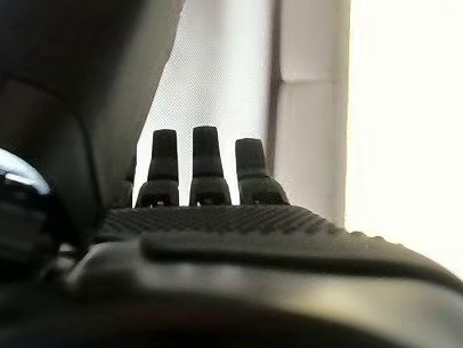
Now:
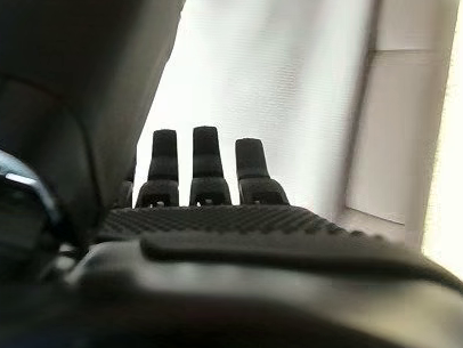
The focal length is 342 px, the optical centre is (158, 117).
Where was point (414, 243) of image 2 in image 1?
hidden
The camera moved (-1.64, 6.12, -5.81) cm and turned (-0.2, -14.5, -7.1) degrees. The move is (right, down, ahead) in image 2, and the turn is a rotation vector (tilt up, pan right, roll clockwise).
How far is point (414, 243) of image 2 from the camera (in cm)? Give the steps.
Match in image 1: hidden, so can't triangulate
Depth ≈ 45.6 cm
